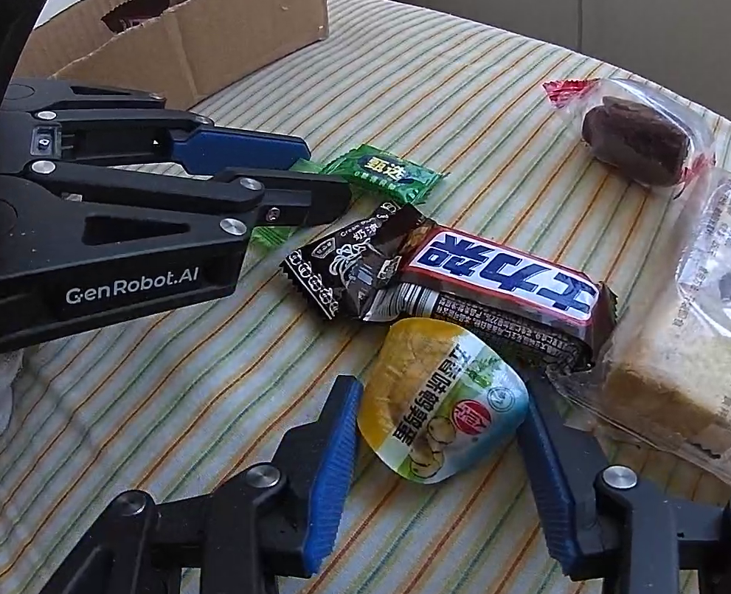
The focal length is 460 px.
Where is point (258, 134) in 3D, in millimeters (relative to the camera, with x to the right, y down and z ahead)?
(-42, -61, 163)

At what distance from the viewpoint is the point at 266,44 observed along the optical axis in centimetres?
22.9

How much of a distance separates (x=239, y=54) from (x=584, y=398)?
235 millimetres

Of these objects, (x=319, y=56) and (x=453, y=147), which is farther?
(x=319, y=56)

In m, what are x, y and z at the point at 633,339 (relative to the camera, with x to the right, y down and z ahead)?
(0.063, 0.011, 0.094)

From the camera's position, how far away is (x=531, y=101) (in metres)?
0.195

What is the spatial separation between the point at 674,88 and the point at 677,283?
0.523 m

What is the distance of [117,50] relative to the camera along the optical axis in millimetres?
167

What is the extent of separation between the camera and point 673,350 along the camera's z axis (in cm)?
8.7

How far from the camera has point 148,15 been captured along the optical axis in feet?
0.577

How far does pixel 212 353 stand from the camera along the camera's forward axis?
0.140 metres

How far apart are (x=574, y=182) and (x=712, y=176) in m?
0.056

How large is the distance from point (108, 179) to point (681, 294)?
147 mm

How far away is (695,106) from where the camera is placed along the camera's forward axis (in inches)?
7.32

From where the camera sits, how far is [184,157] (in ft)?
0.487

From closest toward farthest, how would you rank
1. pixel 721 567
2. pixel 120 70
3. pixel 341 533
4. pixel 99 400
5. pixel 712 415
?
pixel 721 567 < pixel 712 415 < pixel 341 533 < pixel 99 400 < pixel 120 70

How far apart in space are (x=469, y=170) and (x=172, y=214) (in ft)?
0.386

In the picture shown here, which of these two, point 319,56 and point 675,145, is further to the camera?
point 319,56

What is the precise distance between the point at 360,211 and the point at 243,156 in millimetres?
50

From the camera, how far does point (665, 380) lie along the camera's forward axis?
8.5cm

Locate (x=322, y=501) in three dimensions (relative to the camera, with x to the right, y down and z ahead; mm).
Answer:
(-9, 38, 79)

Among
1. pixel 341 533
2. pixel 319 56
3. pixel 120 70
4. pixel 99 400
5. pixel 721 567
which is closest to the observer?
pixel 721 567
